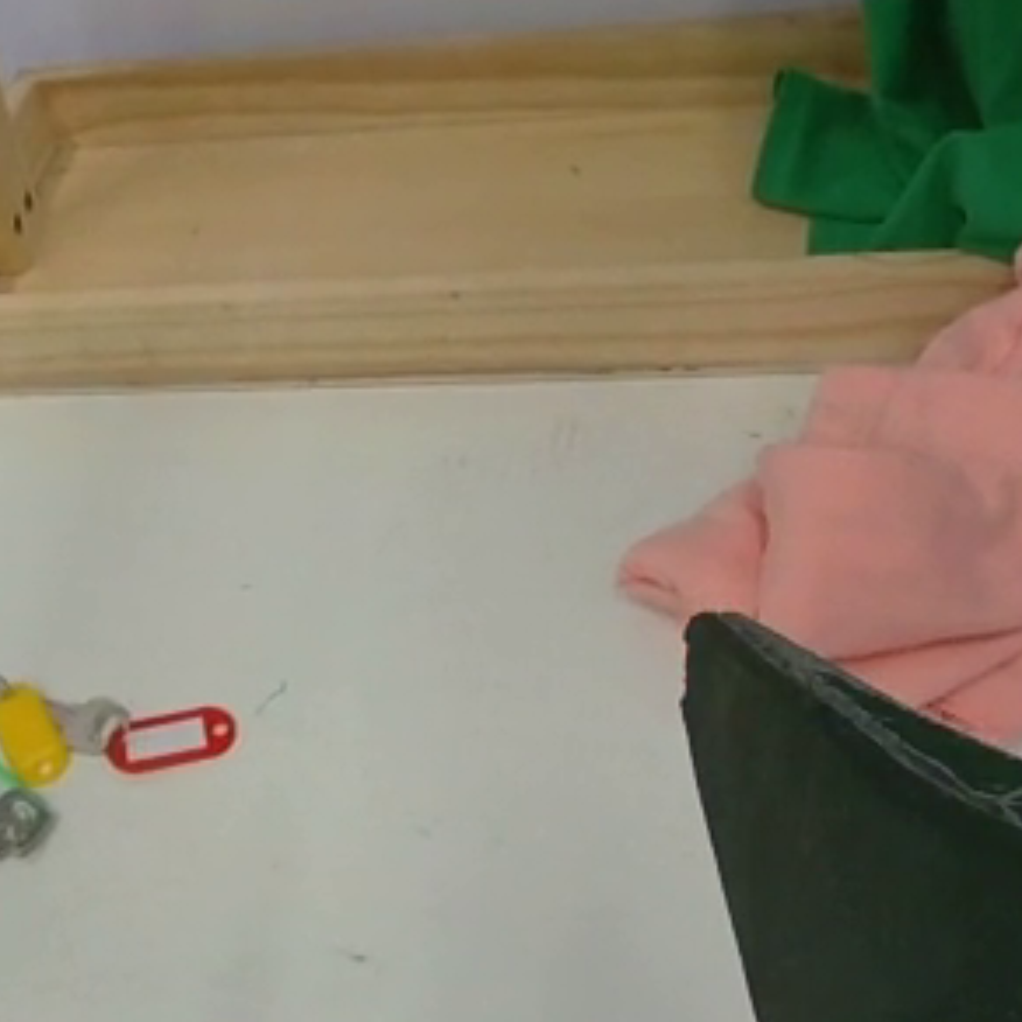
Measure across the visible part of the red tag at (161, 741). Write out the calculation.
Real size ≈ 4.8 cm
Endpoints: (108, 752), (235, 727)
Size in pixels = √((235 - 108)² + (752 - 727)²) = 129 px
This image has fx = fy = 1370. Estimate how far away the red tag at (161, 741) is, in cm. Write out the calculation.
Distance from the camera = focal length × real size / size in pixels = 1370 × 4.8 / 129 = 51.0 cm
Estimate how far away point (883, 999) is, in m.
0.100
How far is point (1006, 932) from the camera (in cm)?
8.2
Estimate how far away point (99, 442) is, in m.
0.637
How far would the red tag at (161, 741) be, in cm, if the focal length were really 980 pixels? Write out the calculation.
Distance from the camera = focal length × real size / size in pixels = 980 × 4.8 / 129 = 36.5 cm
